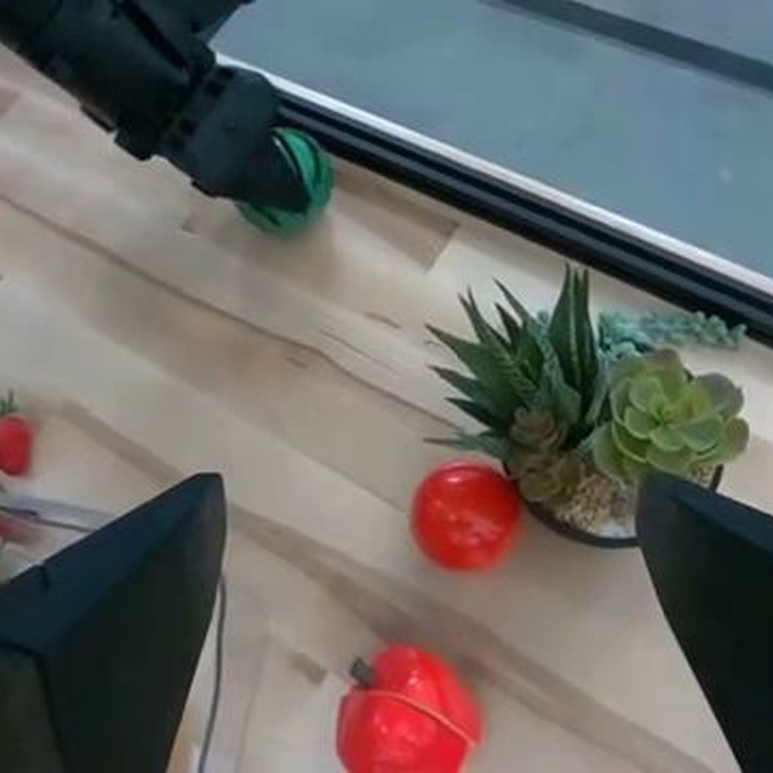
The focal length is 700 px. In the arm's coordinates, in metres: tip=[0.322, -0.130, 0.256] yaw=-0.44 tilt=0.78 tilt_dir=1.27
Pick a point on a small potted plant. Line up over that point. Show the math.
Small potted plant: at (582, 419)
Going straight down, the gripper lands at: (476, 631)
Gap right in the picture ≈ 0.050 m
Gap up in the picture ≈ 0.080 m
Picture right, in the arm's axes = (cos(yaw), sin(yaw)) = (cos(-0.44), sin(-0.44)) = (0.905, -0.426)
Picture up, in the arm's axes = (-sin(yaw), cos(yaw)) = (0.426, 0.905)
Move = gap right × picture right + gap up × picture up = 0.050 × (0.905, -0.426) + 0.080 × (0.426, 0.905) = (0.079, 0.051) m
Goal = tip + move = (0.322, -0.130) + (0.079, 0.051) = (0.401, -0.079) m
Distance to move = √(0.079² + 0.051²) = 0.094 m
Lined up already (within 0.02 m)? 0.094 ≥ 0.02, so no
